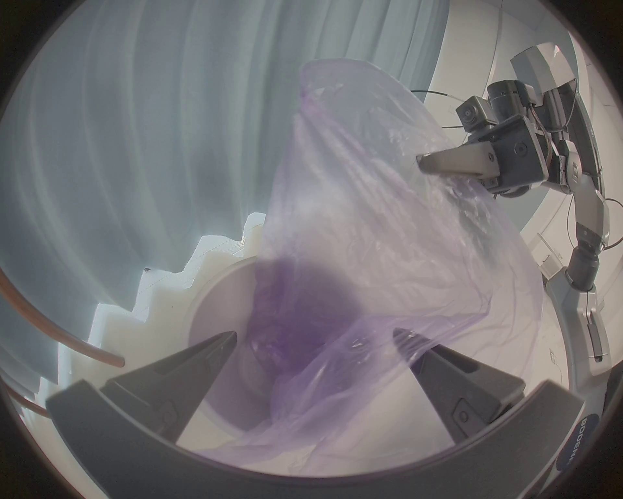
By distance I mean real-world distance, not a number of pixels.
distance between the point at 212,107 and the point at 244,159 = 16.8 centimeters
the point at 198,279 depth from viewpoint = 42.9 centimeters
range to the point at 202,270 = 45.2 centimeters
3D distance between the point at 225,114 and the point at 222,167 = 12.6 centimeters
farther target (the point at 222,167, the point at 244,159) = the point at 244,159
